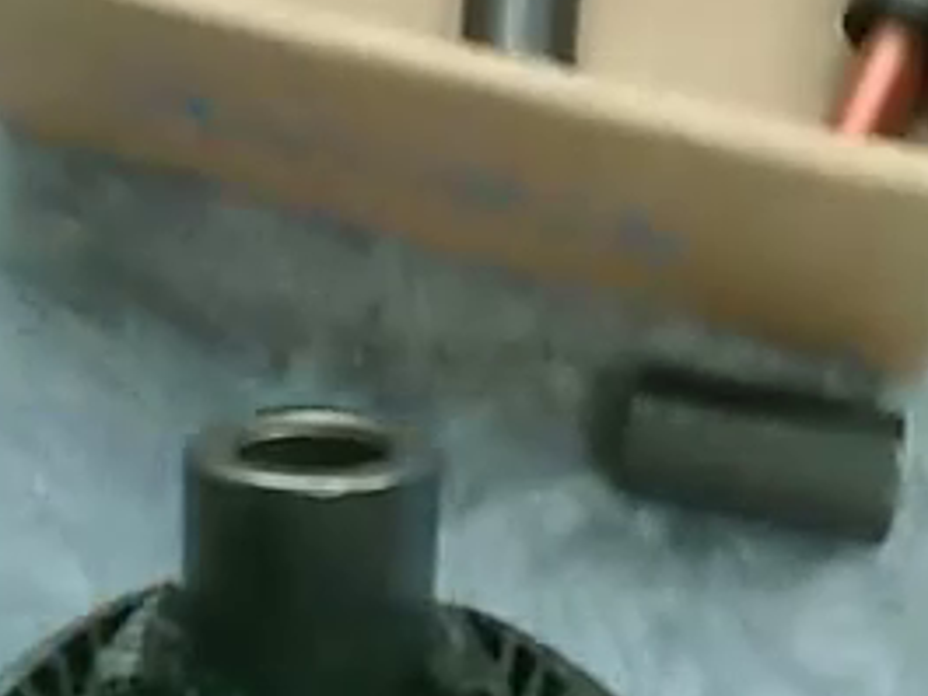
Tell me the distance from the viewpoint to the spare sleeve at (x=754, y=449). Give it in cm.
20.1 cm from the camera.
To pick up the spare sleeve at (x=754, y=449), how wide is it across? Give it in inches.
Something like 0.7 in.
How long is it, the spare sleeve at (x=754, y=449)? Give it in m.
0.044 m end to end.
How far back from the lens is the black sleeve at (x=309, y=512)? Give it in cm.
It's about 10.3 cm away.
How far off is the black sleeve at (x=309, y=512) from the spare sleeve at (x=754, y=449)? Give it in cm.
I get 11.0 cm.
